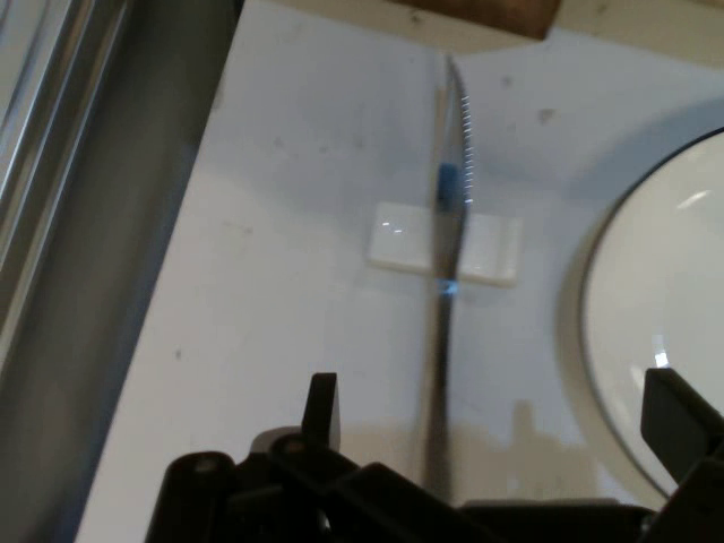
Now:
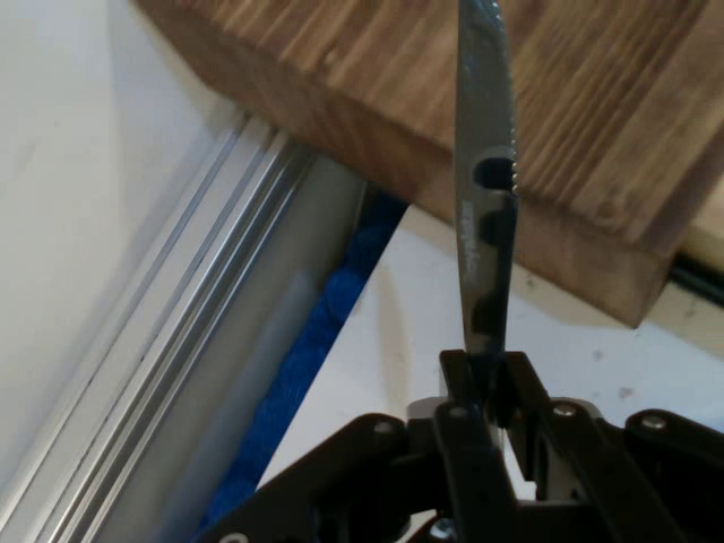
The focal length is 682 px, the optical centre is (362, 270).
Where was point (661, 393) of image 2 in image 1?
[583, 105]
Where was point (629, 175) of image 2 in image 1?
out of view
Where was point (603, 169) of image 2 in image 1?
out of view
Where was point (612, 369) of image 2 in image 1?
[524, 93]
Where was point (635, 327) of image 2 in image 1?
[542, 38]
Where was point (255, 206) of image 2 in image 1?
[75, 18]
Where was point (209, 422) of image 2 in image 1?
[104, 313]
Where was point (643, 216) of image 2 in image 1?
out of view
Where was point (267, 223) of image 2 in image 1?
[100, 44]
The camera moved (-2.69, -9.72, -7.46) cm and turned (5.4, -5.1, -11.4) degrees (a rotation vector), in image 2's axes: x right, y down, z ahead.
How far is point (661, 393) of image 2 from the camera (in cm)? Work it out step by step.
Same point in image 1: (583, 105)
Lens distortion: small
Without the rotation = (583, 105) rotated by (-5.4, 5.1, 11.4) degrees = (671, 220)
Parallax in y = 220 - 393 = -173 px
Pixels from centre = 220 - 270 = -50 px
Depth = (focal length × move down - pixels from centre × move ahead) / parallax = (682 × (-9.72) - (-50) × (-7.46)) / (-173) = (-6629.04 - 373) / (-173) = -7002.04 / (-173) = 40.5 cm
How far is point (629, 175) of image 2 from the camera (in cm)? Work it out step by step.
Same point in image 1: out of view, so can't triangulate
Depth ≈ 32.3 cm
